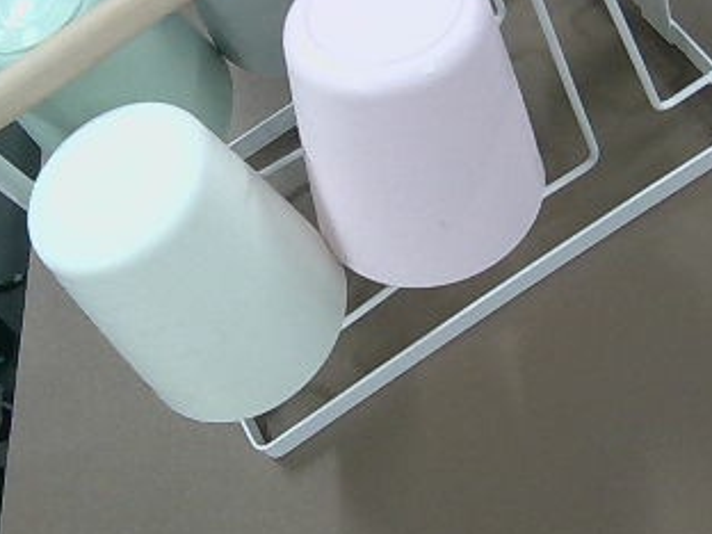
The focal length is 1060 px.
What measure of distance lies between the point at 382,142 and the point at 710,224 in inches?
6.62

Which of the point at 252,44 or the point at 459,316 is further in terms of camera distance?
the point at 459,316

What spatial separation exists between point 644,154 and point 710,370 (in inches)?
3.53

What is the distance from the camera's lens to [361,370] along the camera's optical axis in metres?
0.420

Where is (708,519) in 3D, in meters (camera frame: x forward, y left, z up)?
(0.358, -0.117, -0.084)

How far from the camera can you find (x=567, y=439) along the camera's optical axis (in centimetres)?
38.3

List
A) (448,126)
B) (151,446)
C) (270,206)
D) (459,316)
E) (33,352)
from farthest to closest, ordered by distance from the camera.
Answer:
(33,352), (151,446), (459,316), (270,206), (448,126)

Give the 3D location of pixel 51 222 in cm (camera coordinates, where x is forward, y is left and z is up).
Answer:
(28.5, 8.2, 1.2)

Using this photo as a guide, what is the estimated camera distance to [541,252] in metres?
0.413

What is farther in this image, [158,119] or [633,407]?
[633,407]

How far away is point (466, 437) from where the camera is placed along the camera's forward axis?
395 millimetres

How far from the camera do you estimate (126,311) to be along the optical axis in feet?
0.947

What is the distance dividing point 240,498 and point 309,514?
29mm

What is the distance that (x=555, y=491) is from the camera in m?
0.378

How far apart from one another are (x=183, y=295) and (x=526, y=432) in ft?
0.514

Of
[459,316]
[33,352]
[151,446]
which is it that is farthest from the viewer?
[33,352]

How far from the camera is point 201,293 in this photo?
29.0 centimetres

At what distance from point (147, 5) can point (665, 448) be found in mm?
227

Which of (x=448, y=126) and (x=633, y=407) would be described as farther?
(x=633, y=407)

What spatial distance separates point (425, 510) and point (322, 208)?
0.425ft

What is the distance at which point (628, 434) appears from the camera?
377 mm

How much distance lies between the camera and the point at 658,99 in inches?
15.64

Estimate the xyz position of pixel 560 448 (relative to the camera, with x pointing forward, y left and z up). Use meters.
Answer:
(0.382, -0.073, -0.064)
